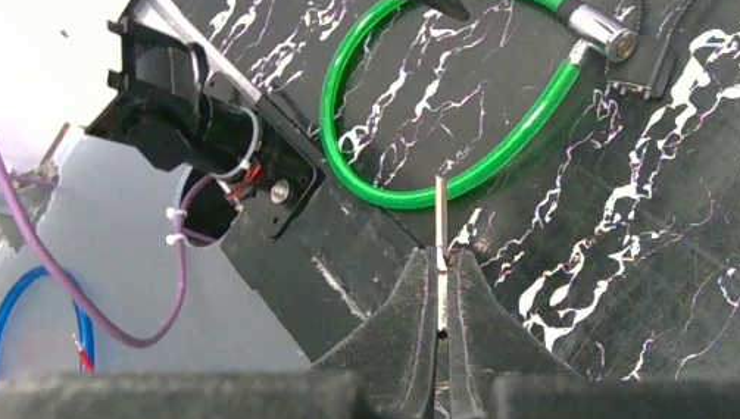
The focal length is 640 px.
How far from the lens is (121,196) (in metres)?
0.699

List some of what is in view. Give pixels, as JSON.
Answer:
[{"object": "thin metal key", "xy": [440, 213]}]

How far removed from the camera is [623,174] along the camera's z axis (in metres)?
0.361

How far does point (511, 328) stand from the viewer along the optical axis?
95 mm

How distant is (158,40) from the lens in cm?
48.6

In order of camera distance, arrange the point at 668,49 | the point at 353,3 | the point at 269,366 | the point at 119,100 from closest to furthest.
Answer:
the point at 668,49
the point at 119,100
the point at 269,366
the point at 353,3

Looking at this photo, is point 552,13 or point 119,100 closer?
point 552,13

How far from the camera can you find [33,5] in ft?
1.419

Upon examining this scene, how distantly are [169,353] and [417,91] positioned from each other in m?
0.317

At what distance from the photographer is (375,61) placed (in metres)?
0.514

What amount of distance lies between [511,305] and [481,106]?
0.140m

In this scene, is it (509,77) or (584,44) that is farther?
(509,77)

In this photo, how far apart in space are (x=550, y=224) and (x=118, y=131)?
31.0cm

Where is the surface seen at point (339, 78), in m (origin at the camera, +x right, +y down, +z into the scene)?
(-0.024, -0.107, 0.525)

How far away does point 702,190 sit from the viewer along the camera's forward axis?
0.330 metres

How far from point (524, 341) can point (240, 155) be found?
18.90 inches

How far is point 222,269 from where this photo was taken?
56.9 centimetres

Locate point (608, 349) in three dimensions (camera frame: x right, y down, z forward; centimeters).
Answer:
(13.3, 7.8, 34.5)
